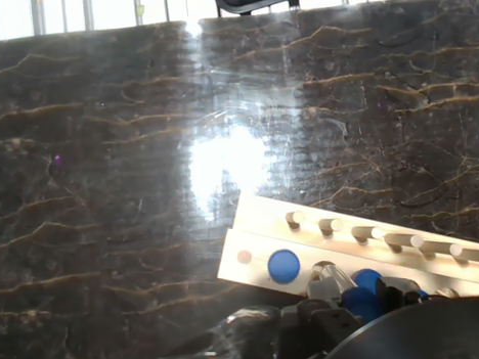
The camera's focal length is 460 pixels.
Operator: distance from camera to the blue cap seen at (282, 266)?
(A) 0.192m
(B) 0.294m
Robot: B
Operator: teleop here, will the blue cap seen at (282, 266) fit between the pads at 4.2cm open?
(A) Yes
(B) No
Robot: A
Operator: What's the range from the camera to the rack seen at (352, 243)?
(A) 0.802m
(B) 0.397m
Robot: B
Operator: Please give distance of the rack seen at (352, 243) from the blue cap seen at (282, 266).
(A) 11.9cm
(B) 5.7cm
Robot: A
